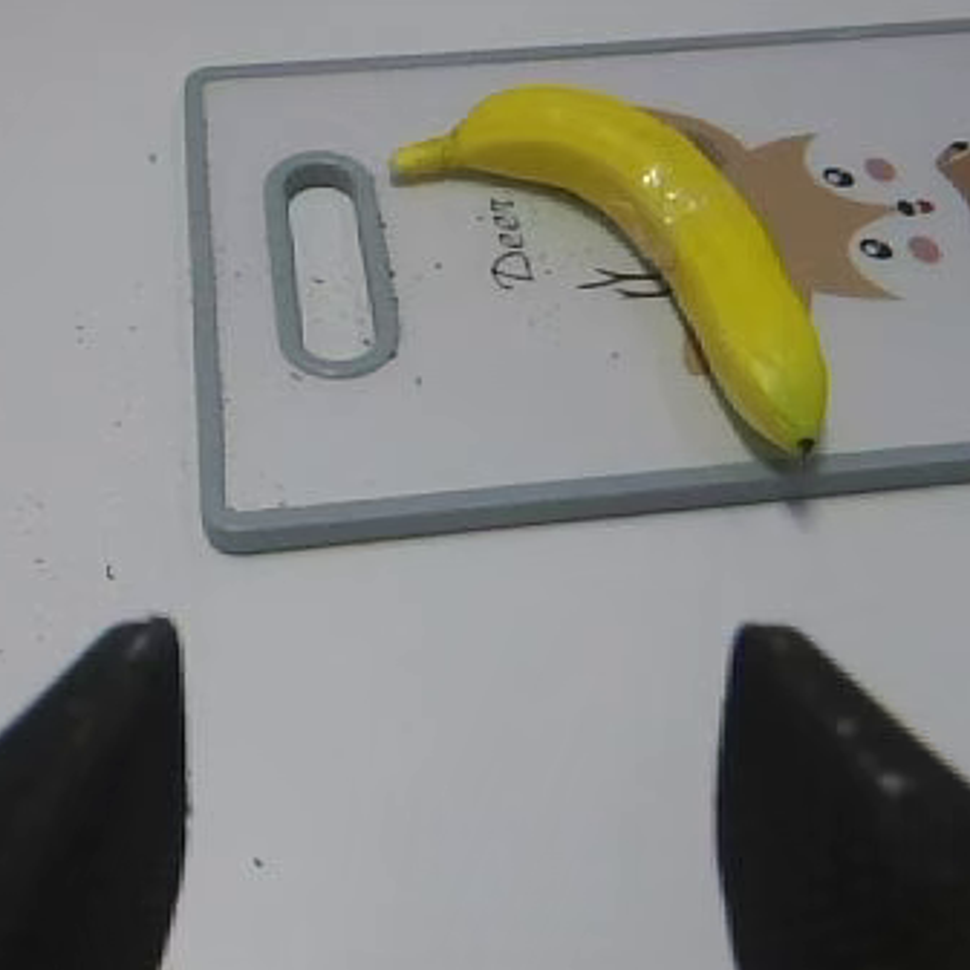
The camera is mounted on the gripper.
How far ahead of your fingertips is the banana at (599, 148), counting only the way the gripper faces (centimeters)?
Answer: about 38.8 cm
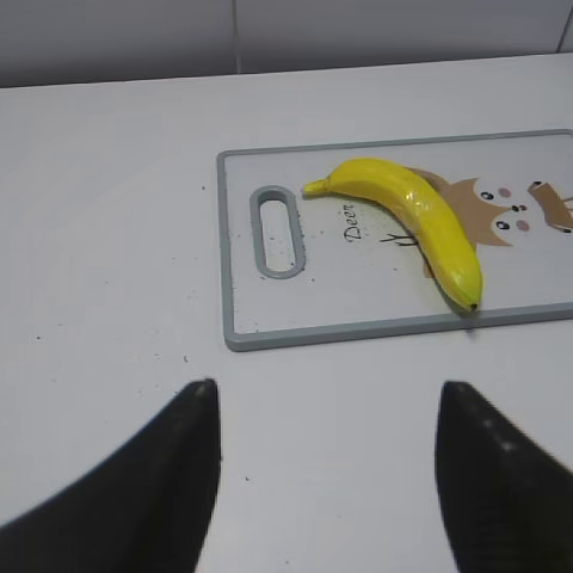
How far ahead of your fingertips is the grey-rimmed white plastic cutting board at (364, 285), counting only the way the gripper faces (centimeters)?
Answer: about 32.4 cm
